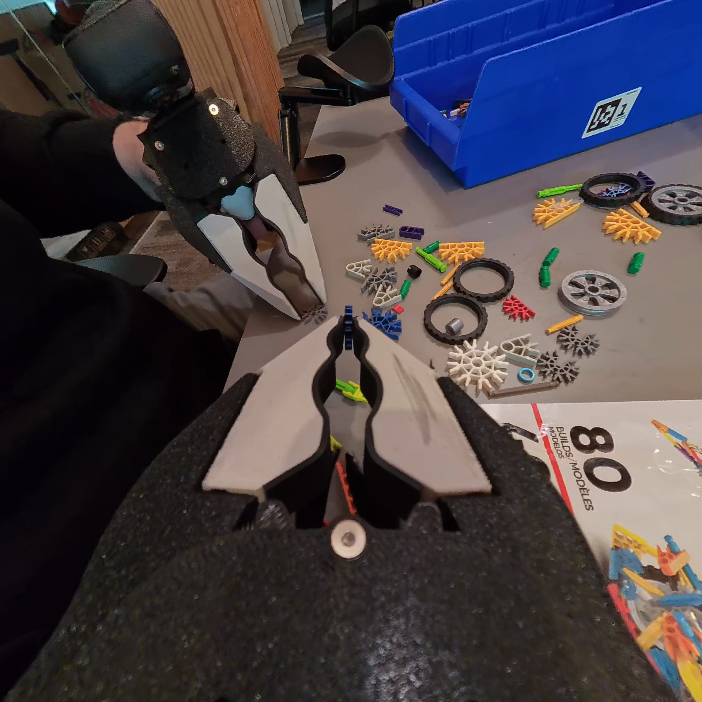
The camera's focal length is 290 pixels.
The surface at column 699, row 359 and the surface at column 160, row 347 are 386 mm apart.
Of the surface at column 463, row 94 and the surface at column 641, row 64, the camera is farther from the surface at column 463, row 94.
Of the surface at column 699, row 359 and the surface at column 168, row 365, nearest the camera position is the surface at column 699, row 359.
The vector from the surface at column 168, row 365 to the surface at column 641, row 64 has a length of 472 mm.
